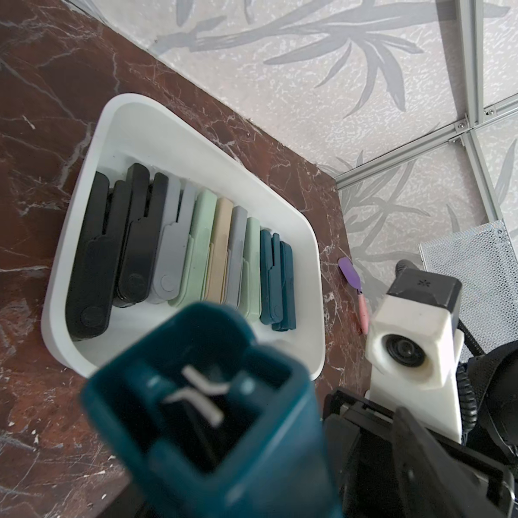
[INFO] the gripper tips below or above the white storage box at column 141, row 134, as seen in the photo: Below.
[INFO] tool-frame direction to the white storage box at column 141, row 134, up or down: Up.
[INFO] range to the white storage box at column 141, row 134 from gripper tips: 319 millimeters.
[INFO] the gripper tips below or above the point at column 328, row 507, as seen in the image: Above.
